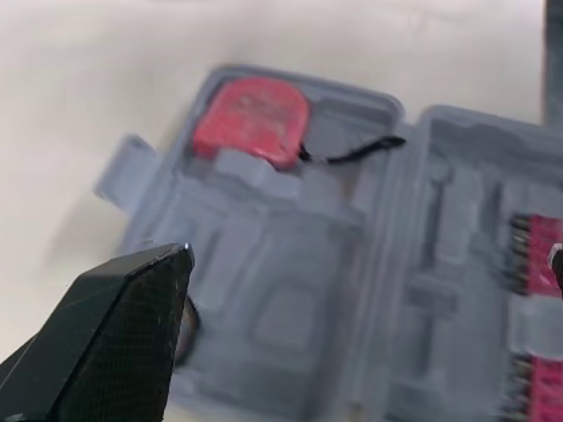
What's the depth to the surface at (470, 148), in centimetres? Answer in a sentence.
The distance from the camera to the surface at (470, 148) is 30.0 centimetres.

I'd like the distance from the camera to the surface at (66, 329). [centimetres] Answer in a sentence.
The estimated depth of the surface at (66, 329) from the camera is 6.8 centimetres.

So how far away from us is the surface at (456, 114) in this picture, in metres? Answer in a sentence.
The estimated depth of the surface at (456, 114) from the camera is 0.302 metres.

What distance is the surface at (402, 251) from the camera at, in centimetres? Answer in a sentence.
In this image, the depth of the surface at (402, 251) is roughly 25.4 centimetres.

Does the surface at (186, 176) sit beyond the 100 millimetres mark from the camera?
Yes

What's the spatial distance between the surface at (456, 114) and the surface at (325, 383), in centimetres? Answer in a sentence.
The surface at (325, 383) lies at a distance from the surface at (456, 114) of about 17.1 centimetres.

